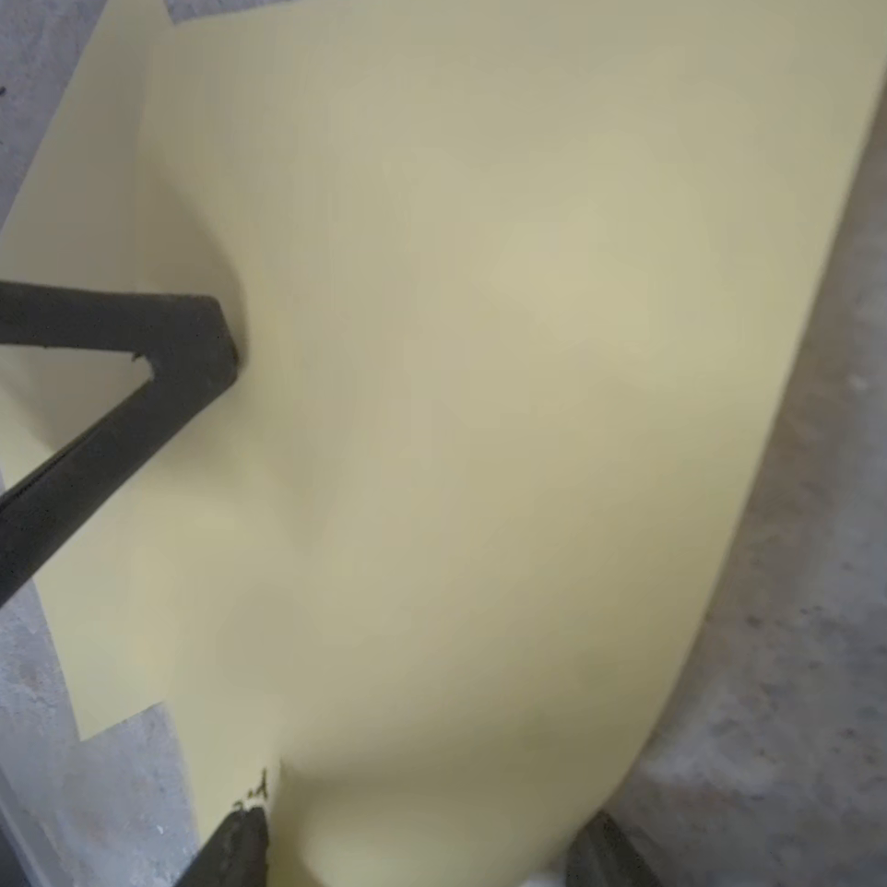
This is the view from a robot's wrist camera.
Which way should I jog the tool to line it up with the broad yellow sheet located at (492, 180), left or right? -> right
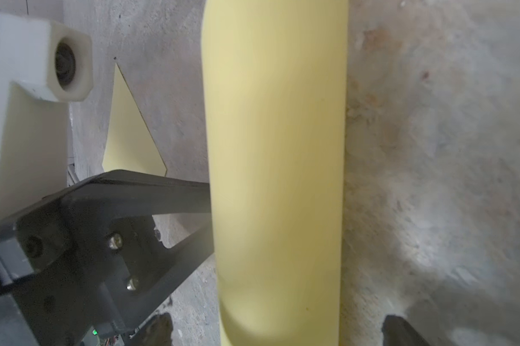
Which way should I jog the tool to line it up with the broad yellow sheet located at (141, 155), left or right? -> left
